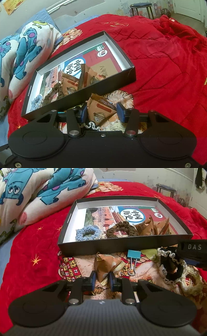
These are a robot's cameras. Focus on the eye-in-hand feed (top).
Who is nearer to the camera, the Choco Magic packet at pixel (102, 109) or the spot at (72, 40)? the Choco Magic packet at pixel (102, 109)
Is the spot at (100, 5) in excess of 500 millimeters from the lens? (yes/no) Yes
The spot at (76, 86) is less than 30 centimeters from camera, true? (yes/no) Yes
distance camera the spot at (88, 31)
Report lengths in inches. It's 18.4 inches away.
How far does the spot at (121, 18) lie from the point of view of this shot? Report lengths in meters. Estimated at 0.488 meters.
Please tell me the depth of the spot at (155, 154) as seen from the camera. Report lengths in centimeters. Depth: 3.3 centimeters.
